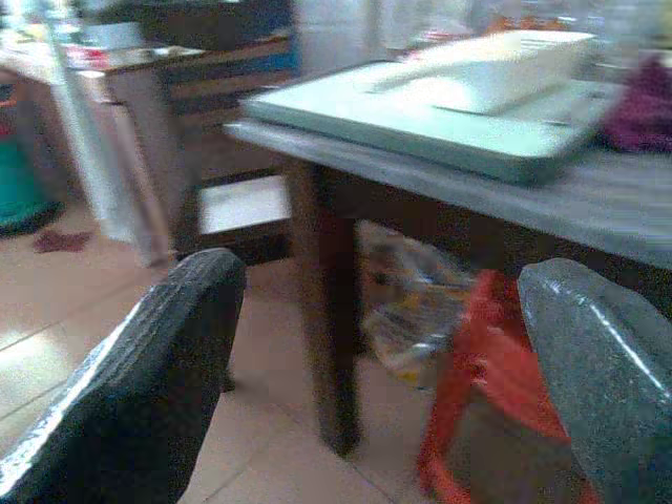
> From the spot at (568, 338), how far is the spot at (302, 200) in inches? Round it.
Just about 19 inches.
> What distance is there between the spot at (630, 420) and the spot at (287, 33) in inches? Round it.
About 44 inches, straight-line.
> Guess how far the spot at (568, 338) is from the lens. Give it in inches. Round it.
Estimated at 3 inches.
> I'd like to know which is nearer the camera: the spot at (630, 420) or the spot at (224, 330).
The spot at (630, 420), I think.
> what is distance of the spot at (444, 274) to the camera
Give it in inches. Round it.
33 inches from the camera.
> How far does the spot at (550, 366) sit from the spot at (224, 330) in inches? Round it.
I'd say 3 inches.
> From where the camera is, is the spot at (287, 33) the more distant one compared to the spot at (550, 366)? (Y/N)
Y
